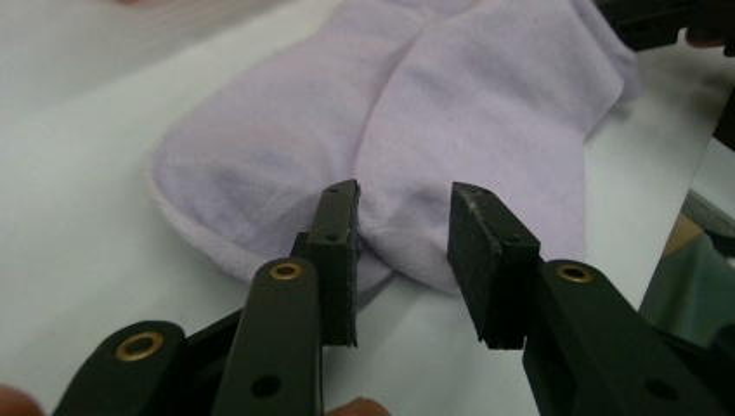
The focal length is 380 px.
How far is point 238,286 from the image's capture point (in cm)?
9.7

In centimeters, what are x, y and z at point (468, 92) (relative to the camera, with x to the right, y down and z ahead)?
(3.8, -4.4, 14.2)

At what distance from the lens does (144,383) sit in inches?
1.91

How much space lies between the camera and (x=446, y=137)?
127 mm

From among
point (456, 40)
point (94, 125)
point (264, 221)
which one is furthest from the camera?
point (456, 40)

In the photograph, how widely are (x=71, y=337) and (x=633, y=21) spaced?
216mm

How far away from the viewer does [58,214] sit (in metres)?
0.106

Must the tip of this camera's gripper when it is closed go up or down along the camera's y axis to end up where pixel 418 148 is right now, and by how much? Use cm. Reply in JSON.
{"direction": "up", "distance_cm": 2.1}

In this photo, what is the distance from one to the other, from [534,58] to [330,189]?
0.350 ft

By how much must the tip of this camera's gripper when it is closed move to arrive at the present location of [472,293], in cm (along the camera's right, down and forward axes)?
(1.3, 1.7, -3.0)

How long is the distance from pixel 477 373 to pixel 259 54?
13.8 cm

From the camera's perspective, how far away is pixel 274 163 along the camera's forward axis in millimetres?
100

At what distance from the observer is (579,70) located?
0.152 metres

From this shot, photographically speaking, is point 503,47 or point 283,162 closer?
point 283,162

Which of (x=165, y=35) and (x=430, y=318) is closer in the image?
(x=430, y=318)

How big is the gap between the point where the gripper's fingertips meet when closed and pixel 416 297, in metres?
0.026

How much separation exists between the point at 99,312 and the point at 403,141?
96 mm

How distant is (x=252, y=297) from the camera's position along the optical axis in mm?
61

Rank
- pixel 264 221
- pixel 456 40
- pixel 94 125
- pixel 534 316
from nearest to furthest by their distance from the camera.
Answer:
pixel 534 316, pixel 264 221, pixel 94 125, pixel 456 40

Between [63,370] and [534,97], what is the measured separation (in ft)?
0.565

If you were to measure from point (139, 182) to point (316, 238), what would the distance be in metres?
0.074

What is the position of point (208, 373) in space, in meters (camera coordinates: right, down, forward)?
(-0.026, 0.027, 0.062)

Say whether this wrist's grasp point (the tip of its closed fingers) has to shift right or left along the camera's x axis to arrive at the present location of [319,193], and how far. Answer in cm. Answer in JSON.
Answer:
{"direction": "left", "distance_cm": 2.3}

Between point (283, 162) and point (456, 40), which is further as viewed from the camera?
point (456, 40)

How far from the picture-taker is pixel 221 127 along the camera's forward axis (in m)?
0.107

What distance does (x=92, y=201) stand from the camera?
0.109m

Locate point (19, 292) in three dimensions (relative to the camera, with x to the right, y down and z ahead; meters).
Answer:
(-0.088, 0.021, 0.095)
